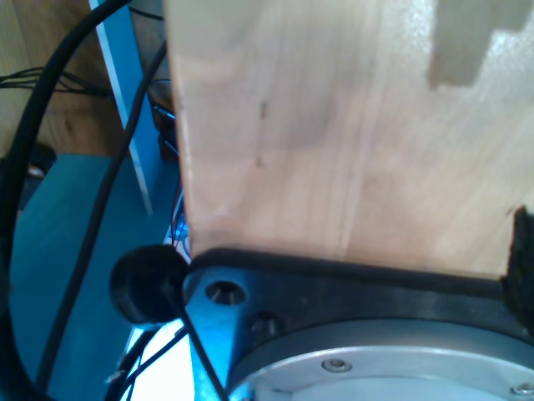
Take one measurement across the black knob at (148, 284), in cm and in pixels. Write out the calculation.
True size ≈ 2.5 cm
Edge pixels: (148, 245), (148, 323)
Apparent size = 323 − 245 = 78 px
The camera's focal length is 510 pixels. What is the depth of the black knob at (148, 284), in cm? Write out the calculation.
Distance from the camera = focal length × true size ÷ apparent size = 510 × 2.5 ÷ 78 = 16.3 cm
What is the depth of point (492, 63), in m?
0.099
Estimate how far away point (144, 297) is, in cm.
15.9
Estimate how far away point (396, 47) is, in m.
0.099
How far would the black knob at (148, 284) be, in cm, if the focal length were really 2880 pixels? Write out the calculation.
Distance from the camera = focal length × true size ÷ apparent size = 2880 × 2.5 ÷ 78 = 92.3 cm
